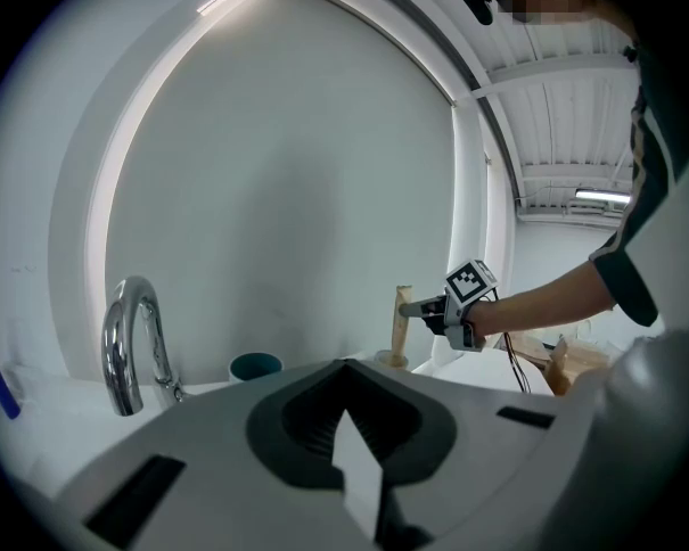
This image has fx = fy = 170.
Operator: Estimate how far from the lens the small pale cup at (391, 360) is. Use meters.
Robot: 0.372 m.
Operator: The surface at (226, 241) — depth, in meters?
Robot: 0.336 m.
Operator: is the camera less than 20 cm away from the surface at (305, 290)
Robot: No.
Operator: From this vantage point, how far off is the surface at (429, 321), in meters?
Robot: 0.326 m.
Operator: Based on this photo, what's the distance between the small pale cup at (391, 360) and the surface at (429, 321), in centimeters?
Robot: 13.3 cm.
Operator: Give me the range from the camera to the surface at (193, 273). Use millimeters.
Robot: 302 mm.
